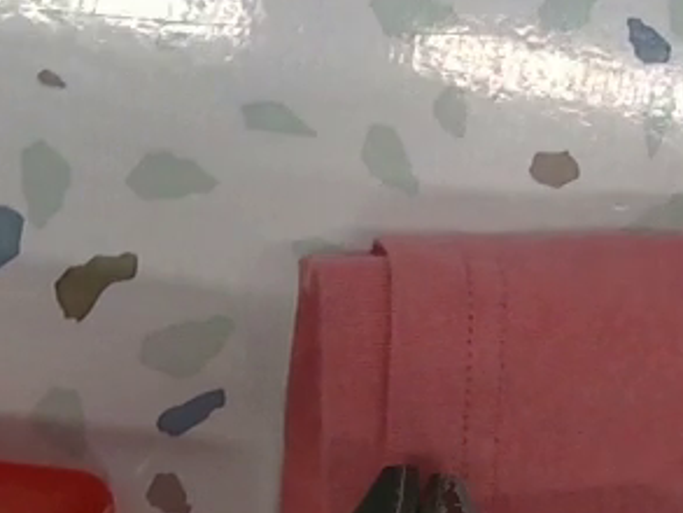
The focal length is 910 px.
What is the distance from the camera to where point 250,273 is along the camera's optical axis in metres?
0.195

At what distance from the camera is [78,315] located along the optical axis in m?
0.198

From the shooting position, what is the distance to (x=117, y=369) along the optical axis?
20.0 centimetres

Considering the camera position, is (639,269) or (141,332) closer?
(639,269)

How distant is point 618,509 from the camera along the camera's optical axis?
18.0 cm

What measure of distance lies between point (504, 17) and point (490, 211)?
3.9 cm

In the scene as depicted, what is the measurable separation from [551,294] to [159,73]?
8.9 centimetres

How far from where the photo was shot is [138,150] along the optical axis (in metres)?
0.193

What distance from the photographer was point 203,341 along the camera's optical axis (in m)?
0.198

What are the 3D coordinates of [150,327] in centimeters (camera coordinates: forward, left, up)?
(19.8, 4.0, -1.5)

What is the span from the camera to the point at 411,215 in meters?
0.192

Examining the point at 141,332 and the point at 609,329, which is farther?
the point at 141,332

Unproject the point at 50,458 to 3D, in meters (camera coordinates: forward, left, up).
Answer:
(0.203, 0.062, -0.044)

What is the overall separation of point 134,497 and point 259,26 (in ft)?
0.341

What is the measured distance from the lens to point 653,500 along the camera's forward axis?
0.180m

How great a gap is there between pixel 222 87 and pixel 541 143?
6.6cm

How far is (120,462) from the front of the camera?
0.203 meters

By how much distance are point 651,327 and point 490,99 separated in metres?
0.057

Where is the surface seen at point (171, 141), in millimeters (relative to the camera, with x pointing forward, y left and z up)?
(193, 34, 23)
